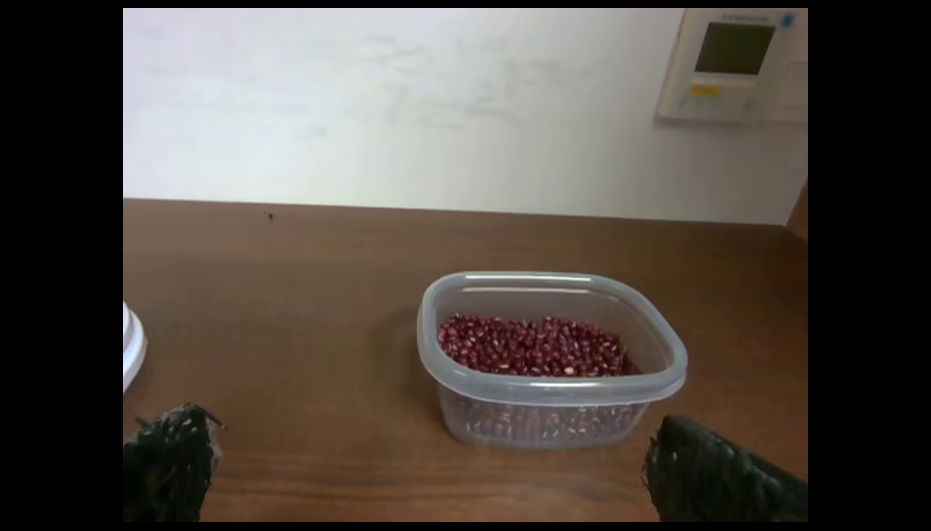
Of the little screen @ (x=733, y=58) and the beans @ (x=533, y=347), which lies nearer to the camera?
the beans
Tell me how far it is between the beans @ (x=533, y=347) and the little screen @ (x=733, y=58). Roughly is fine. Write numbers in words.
four hundred seventy-five millimetres
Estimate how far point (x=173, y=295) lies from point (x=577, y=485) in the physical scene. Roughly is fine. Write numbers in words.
three hundred sixty-eight millimetres
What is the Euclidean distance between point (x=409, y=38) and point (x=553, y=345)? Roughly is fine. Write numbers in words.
three hundred ninety-three millimetres
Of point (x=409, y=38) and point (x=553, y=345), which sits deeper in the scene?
point (x=409, y=38)
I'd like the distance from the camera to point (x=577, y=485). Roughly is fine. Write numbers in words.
two hundred eighty-three millimetres
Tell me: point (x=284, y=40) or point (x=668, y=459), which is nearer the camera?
point (x=668, y=459)
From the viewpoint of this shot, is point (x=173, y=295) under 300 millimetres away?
nope
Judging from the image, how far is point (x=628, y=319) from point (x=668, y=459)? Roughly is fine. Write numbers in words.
two hundred fifty-eight millimetres
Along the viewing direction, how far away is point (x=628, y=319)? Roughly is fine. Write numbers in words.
three hundred thirty-eight millimetres
